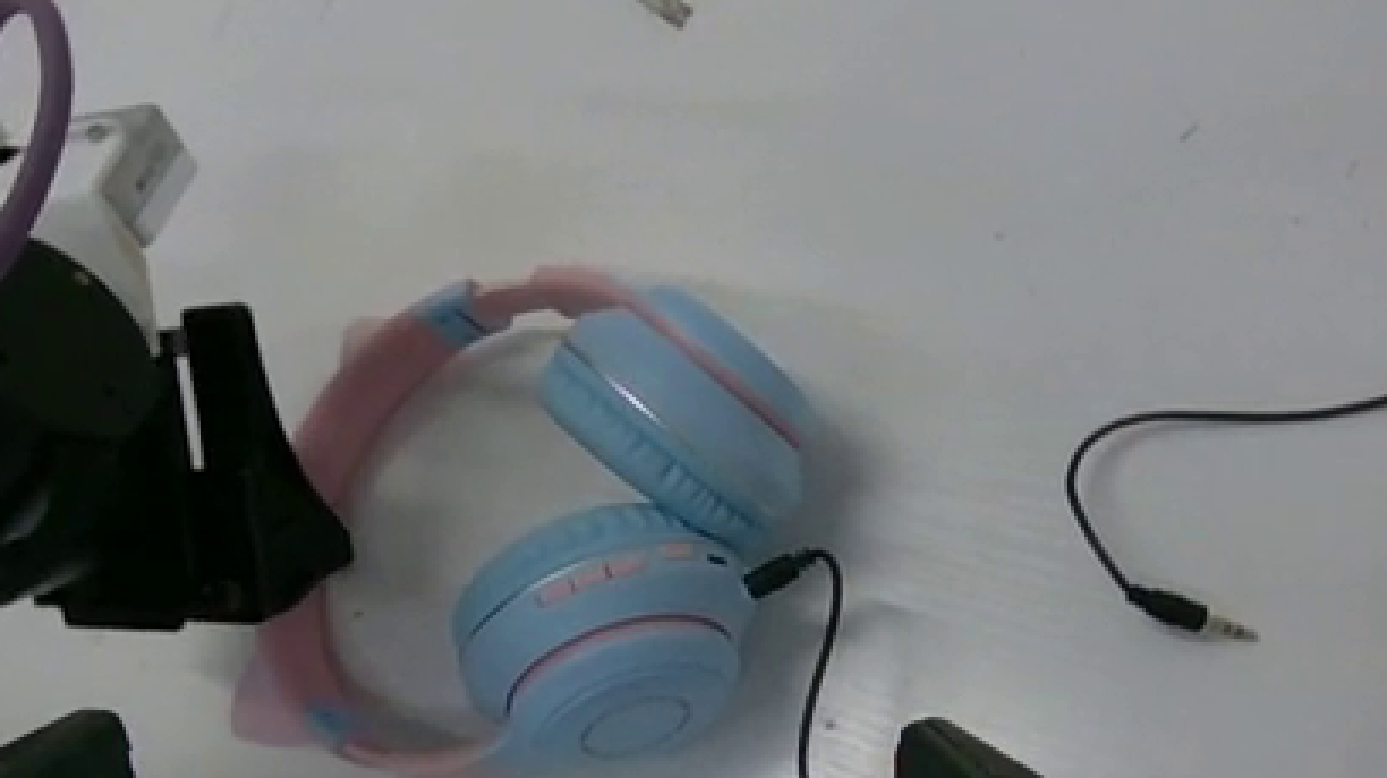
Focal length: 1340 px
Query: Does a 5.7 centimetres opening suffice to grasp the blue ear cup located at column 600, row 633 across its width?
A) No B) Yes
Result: A
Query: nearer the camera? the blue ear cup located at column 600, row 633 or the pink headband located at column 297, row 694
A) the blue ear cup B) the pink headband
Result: A
